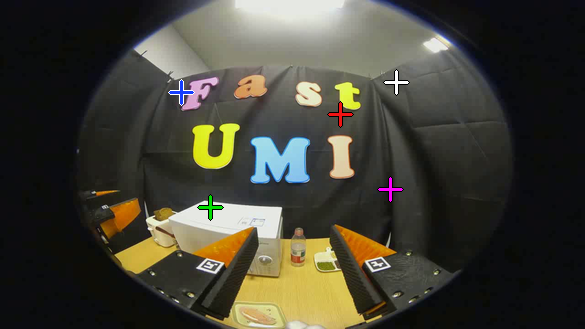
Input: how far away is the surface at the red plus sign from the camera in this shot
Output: 34.5 inches
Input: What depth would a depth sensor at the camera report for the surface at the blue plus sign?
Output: 30.0 inches
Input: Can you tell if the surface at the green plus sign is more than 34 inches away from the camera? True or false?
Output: false
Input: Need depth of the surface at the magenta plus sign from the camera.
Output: 31.5 inches
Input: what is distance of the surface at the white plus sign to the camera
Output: 27.1 inches
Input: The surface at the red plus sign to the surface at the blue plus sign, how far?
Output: 49.6 inches
